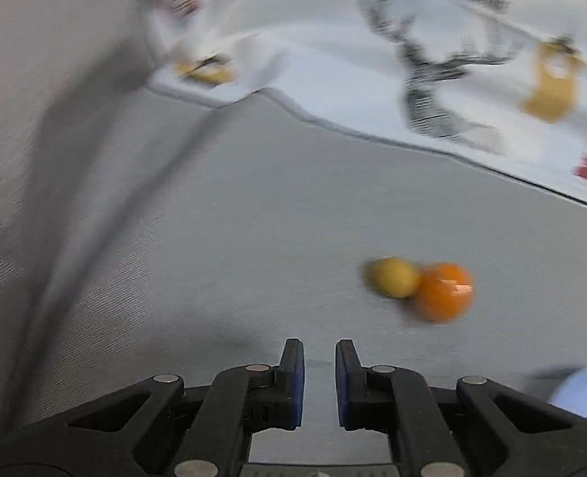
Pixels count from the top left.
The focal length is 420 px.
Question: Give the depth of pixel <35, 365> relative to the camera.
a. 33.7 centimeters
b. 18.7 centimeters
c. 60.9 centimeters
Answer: b

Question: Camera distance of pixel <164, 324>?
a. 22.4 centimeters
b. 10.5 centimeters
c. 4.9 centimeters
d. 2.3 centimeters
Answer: a

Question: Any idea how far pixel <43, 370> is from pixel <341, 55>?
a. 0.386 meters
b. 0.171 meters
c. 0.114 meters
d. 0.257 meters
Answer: a

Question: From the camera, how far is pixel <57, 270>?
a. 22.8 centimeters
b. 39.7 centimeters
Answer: a

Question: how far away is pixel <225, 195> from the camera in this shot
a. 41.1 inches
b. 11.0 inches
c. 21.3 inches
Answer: b

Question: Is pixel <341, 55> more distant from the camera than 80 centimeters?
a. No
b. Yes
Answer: a

